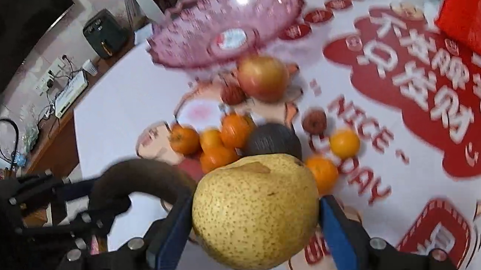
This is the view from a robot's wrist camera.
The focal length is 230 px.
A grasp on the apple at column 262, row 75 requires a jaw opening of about 6.7 centimetres.
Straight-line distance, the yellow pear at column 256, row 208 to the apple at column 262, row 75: 20.1 centimetres.
